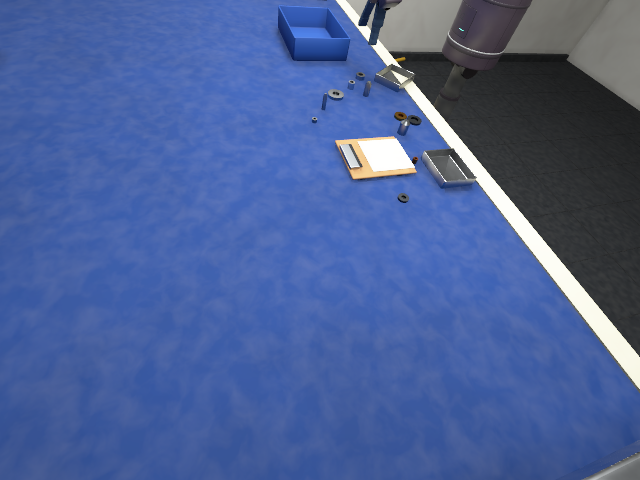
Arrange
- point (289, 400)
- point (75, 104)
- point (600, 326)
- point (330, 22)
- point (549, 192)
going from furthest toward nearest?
point (549, 192), point (330, 22), point (75, 104), point (600, 326), point (289, 400)

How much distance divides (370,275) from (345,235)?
0.14 m

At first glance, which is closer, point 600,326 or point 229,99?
point 600,326

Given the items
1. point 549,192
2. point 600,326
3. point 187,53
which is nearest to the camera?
point 600,326

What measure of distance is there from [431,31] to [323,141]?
3527mm

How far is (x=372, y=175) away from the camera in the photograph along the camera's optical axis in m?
1.01

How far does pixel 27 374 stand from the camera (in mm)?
573

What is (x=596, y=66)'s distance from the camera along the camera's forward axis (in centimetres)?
415.3

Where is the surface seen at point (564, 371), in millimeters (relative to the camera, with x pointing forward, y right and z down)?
(716, 574, 309)

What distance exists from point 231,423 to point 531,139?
11.981 feet

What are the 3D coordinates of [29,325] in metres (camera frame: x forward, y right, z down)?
(0.622, -0.593, 0.174)

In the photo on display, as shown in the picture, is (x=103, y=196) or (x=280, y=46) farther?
(x=280, y=46)

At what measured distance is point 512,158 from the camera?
9.288ft

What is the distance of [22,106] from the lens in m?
1.00

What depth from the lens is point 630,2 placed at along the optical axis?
12.234ft

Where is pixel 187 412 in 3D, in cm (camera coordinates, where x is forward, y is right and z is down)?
(57.2, -24.8, 32.3)

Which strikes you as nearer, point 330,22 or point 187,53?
point 187,53

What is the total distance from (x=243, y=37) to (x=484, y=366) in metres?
1.69

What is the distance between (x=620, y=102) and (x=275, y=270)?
5319 millimetres

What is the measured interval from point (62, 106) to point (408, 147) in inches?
47.58

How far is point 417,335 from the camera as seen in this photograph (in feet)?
2.36

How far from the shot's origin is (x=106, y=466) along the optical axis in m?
0.51

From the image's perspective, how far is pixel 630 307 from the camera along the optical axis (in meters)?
2.01
